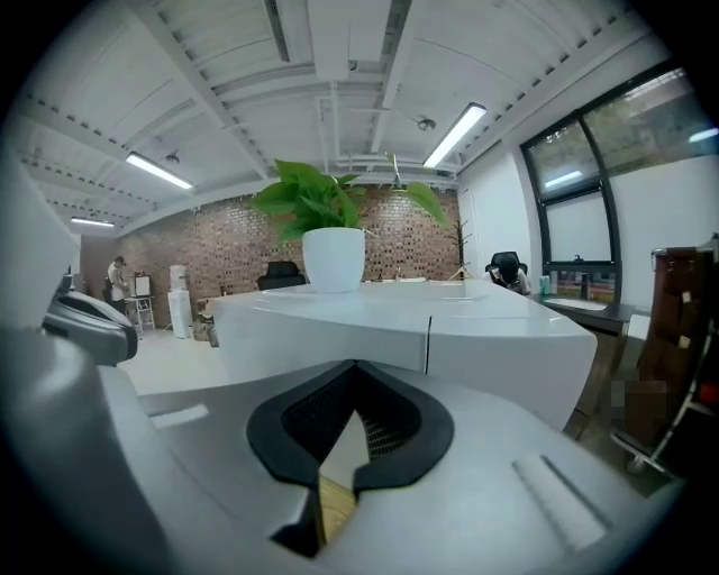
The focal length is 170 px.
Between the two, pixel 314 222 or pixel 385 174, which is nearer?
pixel 314 222

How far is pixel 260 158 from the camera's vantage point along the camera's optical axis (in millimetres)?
2084

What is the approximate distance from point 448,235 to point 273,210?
122.75 inches

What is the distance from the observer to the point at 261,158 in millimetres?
2107

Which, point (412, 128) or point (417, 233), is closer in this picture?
point (412, 128)

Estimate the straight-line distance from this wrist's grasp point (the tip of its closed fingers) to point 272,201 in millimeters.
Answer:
242

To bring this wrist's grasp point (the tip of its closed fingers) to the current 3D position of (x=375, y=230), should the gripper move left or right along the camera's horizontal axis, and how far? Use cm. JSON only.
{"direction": "right", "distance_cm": 26.3}

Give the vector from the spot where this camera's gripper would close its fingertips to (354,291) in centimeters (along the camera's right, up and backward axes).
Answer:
(0.0, 4.2, -12.3)

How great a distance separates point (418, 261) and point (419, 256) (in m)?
0.078

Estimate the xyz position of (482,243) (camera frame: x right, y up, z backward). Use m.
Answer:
(1.912, 0.624, -2.280)

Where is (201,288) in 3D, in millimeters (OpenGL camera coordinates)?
(-2931, -92, -2480)

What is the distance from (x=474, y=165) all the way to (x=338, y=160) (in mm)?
2174

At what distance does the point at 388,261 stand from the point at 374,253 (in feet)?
0.824

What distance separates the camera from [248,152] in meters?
1.760

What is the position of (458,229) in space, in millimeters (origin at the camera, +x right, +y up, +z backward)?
(1588, 858, -2435)

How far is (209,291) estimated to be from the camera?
98.46 inches

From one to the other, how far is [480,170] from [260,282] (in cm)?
338.5

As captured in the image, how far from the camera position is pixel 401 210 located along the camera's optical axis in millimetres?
2663

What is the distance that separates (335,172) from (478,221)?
8.075 ft

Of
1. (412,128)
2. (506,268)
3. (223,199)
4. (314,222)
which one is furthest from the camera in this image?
(223,199)

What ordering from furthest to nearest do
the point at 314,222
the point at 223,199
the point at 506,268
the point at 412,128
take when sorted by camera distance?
the point at 223,199, the point at 412,128, the point at 506,268, the point at 314,222

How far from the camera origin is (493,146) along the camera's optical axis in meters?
1.652

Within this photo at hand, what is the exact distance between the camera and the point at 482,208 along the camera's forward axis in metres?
2.181

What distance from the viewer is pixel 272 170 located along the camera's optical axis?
8.118ft

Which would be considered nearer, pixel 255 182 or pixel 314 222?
pixel 314 222

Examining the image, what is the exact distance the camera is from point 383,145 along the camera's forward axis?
2.133m
